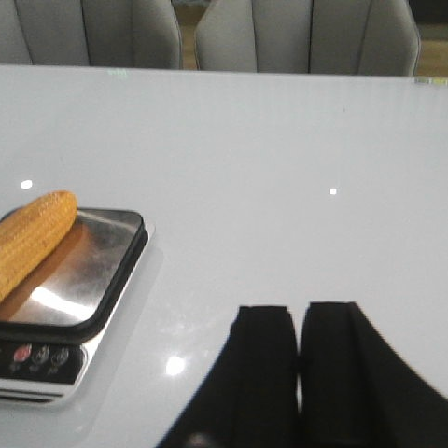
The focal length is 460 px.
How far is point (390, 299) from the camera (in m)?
0.419
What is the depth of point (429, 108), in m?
0.714
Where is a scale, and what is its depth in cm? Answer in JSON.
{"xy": [50, 324], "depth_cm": 34.8}
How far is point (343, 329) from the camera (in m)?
0.097
